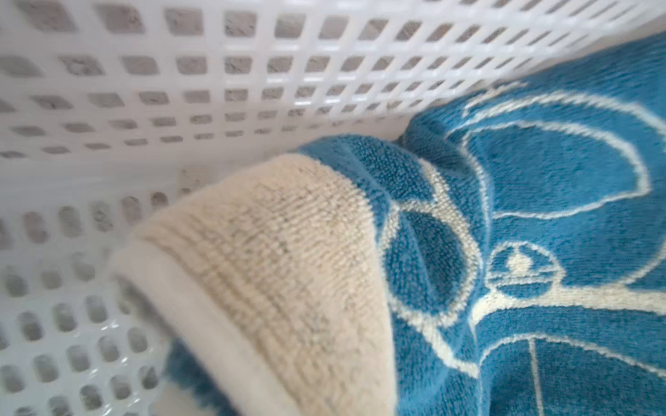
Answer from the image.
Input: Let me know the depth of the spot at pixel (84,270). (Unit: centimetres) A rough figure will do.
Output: The depth is 13 cm.
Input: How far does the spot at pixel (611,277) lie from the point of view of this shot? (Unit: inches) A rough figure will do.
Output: I'd estimate 5 in.
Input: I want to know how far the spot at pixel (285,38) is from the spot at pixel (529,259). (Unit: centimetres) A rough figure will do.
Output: The distance is about 14 cm.
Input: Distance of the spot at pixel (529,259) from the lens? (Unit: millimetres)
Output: The depth is 141 mm.
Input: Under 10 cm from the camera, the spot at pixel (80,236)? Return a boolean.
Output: False
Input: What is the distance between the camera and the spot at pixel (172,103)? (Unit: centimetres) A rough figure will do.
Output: 10 cm, roughly.
